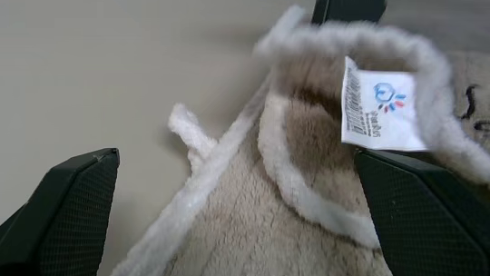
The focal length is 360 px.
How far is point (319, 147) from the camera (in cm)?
14.8
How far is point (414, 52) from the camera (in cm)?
11.7
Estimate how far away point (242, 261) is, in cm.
12.2
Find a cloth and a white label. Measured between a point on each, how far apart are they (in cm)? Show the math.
Cloth: at (272, 267), depth ≈ 11.9 cm
White label: at (374, 104), depth ≈ 11.7 cm
Offset in the image plane ≈ 6.3 cm
Depth offset = 11.9 - 11.7 = 0.2 cm
Distance = √(offset in the image plane² + depth offset²) = √(6.3² + 0.2²) = 6.3 cm
